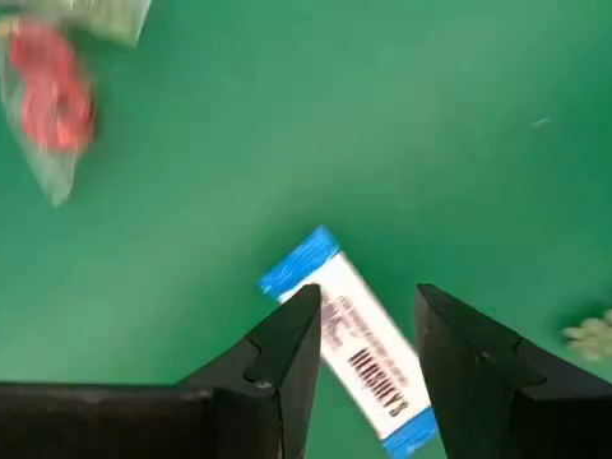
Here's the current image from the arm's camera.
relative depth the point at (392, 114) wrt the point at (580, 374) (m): 0.110
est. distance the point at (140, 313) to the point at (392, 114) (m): 0.130
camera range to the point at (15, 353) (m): 0.165
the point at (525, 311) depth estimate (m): 0.171
